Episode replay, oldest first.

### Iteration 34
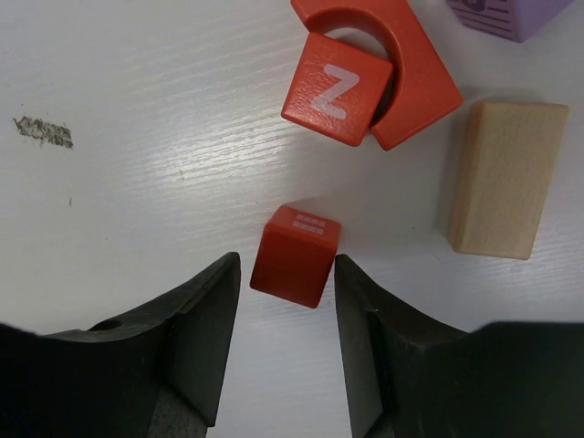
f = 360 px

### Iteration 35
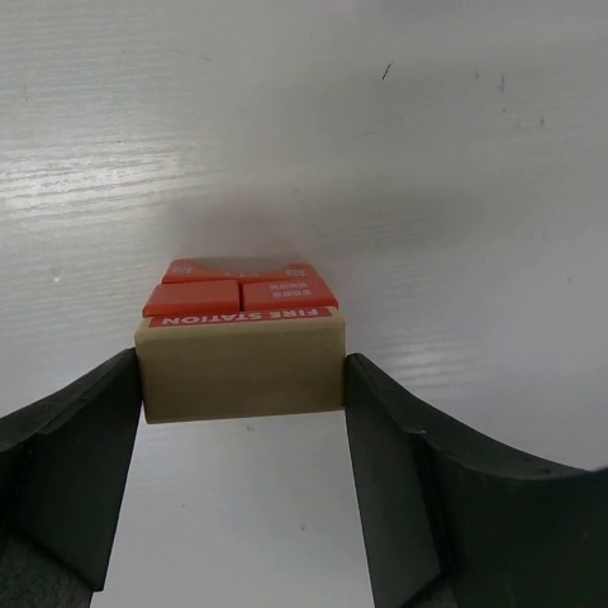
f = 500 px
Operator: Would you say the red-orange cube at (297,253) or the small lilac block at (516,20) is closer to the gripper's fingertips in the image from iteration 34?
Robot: The red-orange cube.
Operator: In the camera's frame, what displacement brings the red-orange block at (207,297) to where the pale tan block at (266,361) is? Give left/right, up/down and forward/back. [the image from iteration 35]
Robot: Right by 0.02 m, then down by 0.02 m, then back by 0.02 m.

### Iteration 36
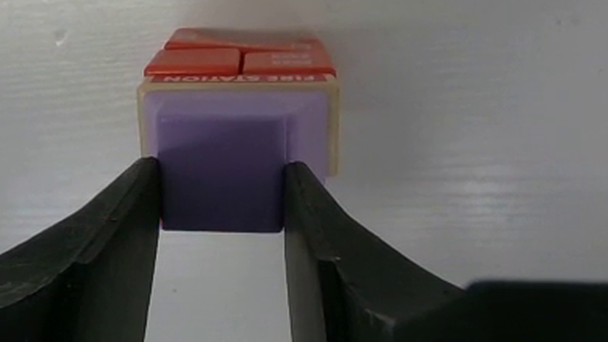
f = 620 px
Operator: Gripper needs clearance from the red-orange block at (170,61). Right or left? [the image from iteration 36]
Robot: Right.
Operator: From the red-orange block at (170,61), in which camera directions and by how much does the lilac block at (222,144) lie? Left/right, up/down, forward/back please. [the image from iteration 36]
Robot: Right by 0.02 m, then down by 0.02 m, then back by 0.05 m.
